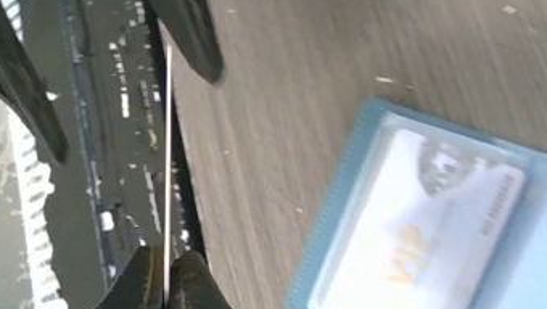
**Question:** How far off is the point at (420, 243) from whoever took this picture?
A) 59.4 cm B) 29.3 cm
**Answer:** B

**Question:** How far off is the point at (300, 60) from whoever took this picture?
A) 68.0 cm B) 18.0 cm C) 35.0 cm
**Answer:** C

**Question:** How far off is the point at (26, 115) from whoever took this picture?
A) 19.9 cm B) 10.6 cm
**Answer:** A

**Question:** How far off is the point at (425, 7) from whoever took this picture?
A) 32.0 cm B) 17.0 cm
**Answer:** A

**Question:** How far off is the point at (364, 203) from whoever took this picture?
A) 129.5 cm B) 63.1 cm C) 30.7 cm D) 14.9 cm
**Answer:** C

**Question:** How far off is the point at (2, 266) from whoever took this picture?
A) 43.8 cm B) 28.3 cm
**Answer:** A

